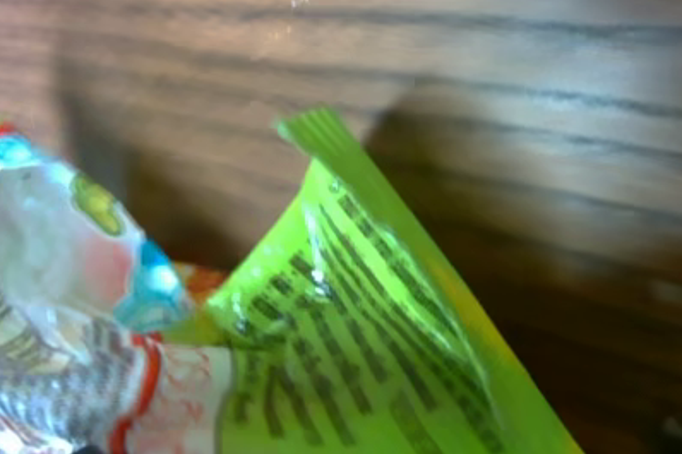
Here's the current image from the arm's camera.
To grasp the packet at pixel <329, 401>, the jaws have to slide left.
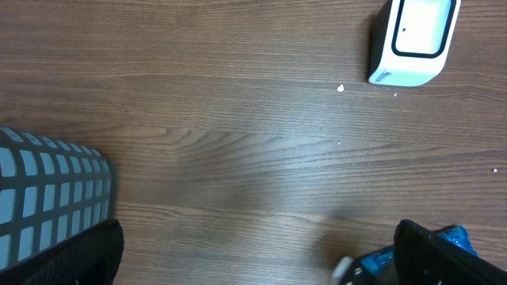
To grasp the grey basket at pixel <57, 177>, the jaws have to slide left.
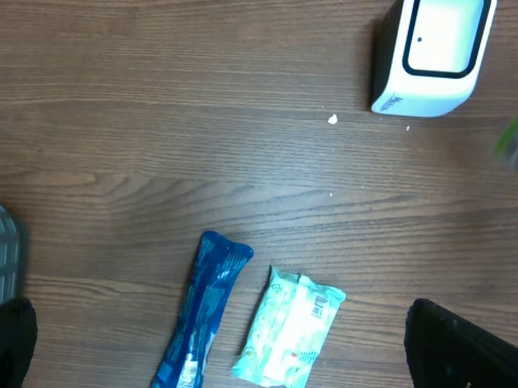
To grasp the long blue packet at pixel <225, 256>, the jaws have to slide right.
